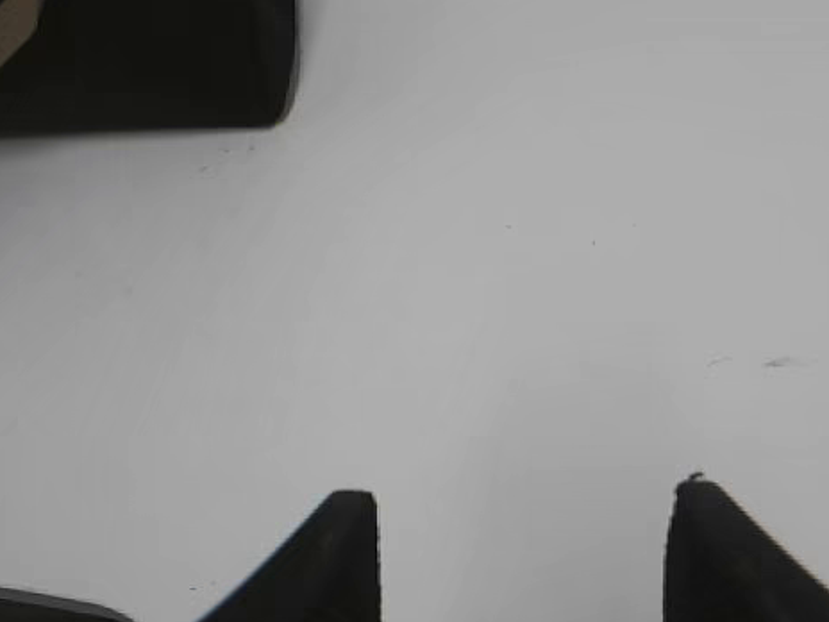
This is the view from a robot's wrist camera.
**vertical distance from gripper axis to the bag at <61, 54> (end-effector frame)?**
0.040 metres up

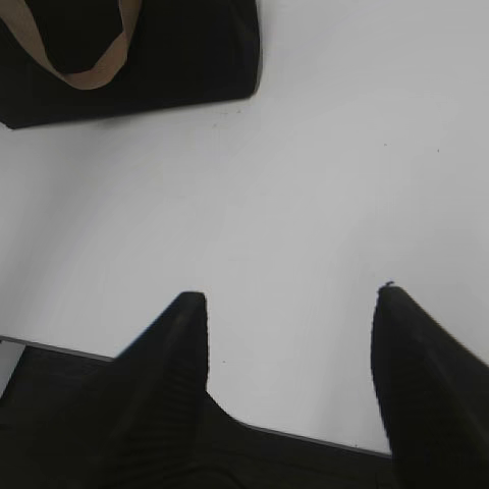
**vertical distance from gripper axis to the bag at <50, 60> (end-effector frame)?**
0.026 metres up

